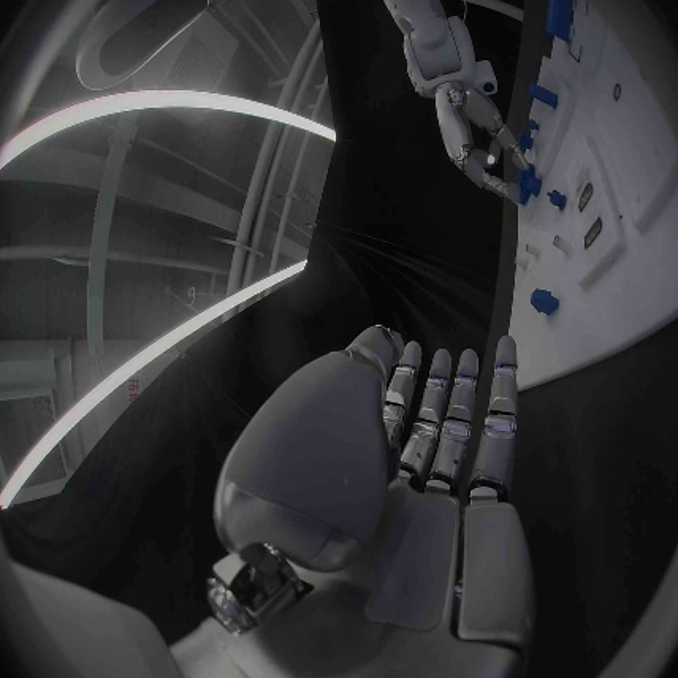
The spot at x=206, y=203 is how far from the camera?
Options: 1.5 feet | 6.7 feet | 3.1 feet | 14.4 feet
6.7 feet
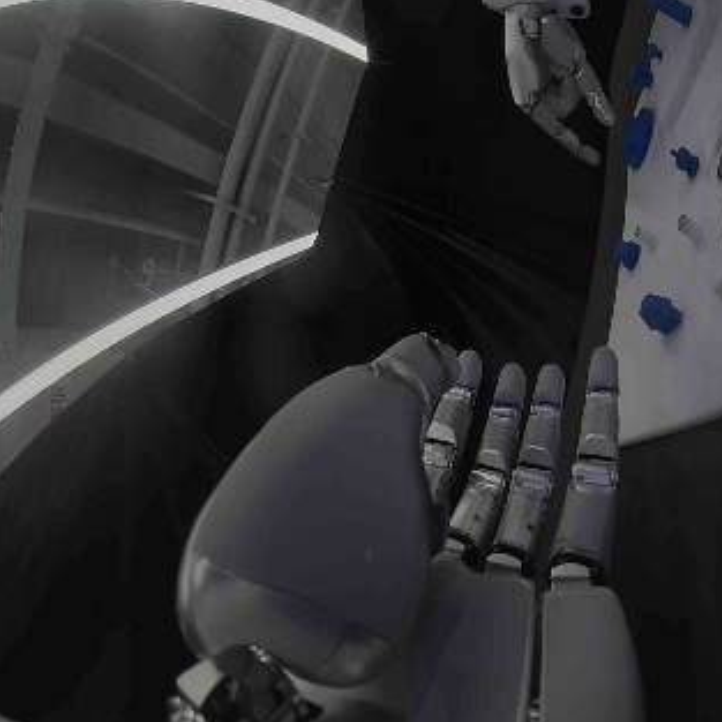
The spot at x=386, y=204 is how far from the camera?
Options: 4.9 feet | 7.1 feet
4.9 feet
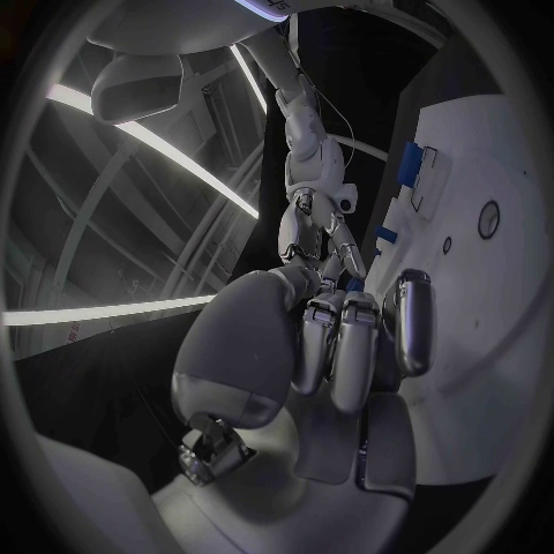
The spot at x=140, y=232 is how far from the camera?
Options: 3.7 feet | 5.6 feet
5.6 feet
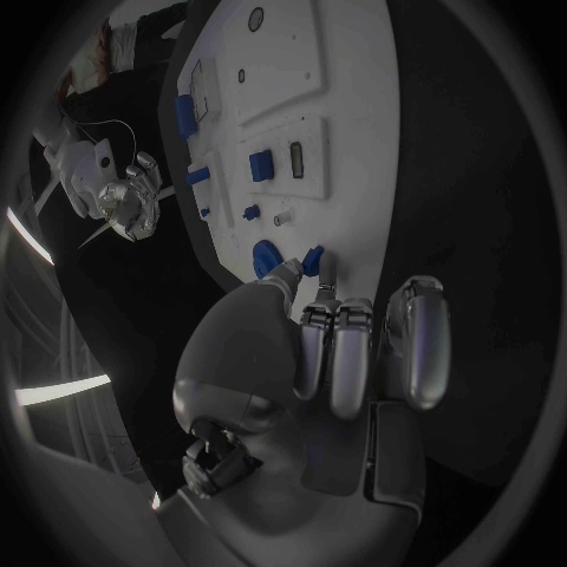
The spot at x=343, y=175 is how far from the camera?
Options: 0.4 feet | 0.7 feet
0.4 feet
